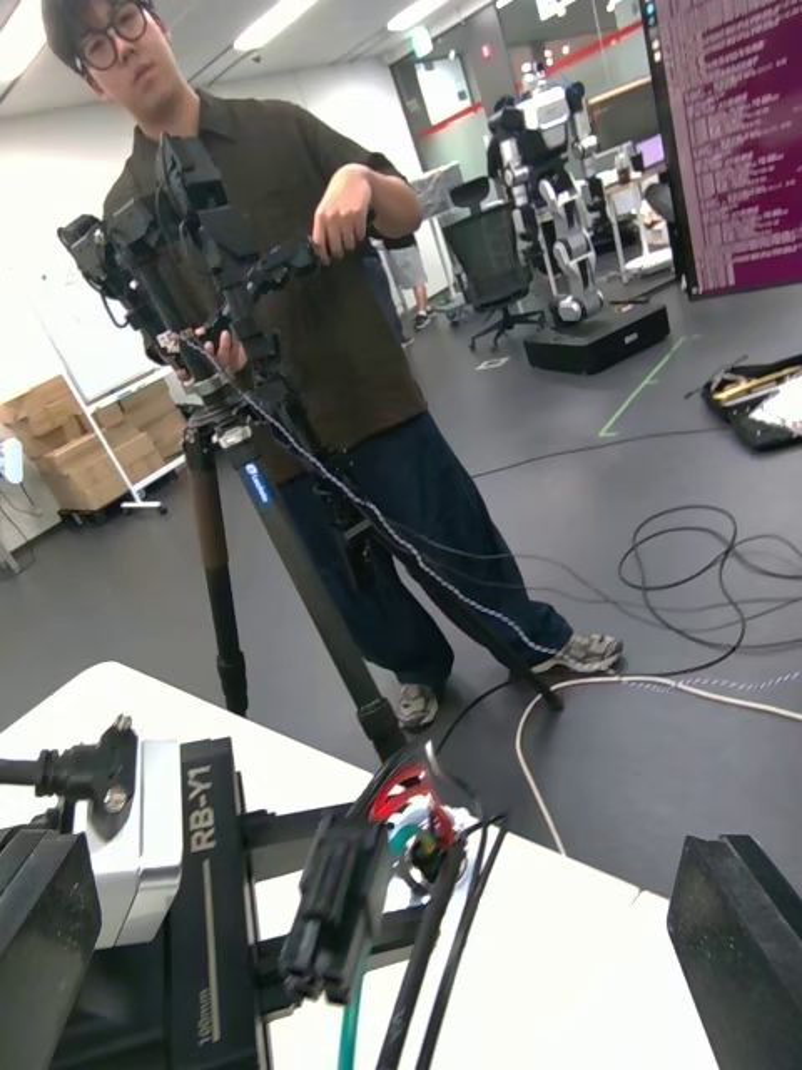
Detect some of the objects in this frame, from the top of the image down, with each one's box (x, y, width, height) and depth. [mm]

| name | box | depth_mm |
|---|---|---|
| large monitor | [640, 0, 162, 298] | 1187 |
| black eyeglasses | [79, 2, 68, 70] | 1031 |
| large monitor | [588, 79, 72, 73] | 4504 |
| black tripod | [65, 139, 496, 620] | 722 |
| black office chair | [443, 179, 103, 172] | 4433 |
| whiteboard | [30, 252, 124, 151] | 4236 |
| black tool bag | [702, 354, 100, 97] | 2334 |
| cardboard box | [0, 376, 74, 49] | 4298 |
| cardboard box | [120, 381, 55, 49] | 4573 |
| cardboard box | [27, 393, 55, 45] | 4293 |
| cardboard box | [94, 403, 31, 28] | 4387 |
| cardboard box | [142, 410, 43, 50] | 4658 |
| cardboard box | [40, 433, 70, 40] | 4309 |
| cardboard box | [115, 433, 47, 42] | 4536 |
| cardboard box | [43, 468, 84, 44] | 4452 |

